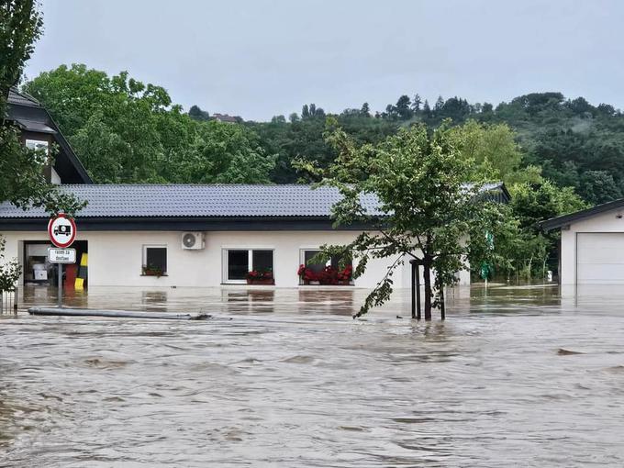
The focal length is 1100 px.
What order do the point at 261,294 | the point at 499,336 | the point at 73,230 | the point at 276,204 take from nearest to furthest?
the point at 499,336 → the point at 73,230 → the point at 261,294 → the point at 276,204

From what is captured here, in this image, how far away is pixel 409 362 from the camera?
54.9 ft

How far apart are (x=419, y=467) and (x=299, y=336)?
12192 millimetres

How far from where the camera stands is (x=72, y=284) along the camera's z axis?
4644 centimetres

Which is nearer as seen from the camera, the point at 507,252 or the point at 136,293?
the point at 136,293

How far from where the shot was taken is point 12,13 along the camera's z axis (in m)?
17.7

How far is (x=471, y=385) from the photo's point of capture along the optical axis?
14148 mm

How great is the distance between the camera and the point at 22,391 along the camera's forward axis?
13.8 metres

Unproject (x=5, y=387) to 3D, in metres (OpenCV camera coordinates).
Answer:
(-3.92, 1.96, 14.09)

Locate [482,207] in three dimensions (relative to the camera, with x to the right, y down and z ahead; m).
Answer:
(3.76, -0.58, 24.41)

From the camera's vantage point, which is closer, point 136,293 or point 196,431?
point 196,431

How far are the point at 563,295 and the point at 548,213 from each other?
21986mm

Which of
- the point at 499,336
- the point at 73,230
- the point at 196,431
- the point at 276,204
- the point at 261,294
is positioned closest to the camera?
the point at 196,431

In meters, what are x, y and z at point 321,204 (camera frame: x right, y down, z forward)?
(0.41, -1.26, 46.59)

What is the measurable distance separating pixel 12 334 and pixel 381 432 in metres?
12.9

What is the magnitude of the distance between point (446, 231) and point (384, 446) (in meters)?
14.1

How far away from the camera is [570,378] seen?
48.7 feet

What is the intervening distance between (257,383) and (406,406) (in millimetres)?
2784

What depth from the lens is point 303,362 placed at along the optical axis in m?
16.9

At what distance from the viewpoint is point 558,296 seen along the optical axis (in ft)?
119

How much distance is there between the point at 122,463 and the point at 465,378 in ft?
22.1

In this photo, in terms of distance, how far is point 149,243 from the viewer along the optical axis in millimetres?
46938

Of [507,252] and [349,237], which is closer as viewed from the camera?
[349,237]
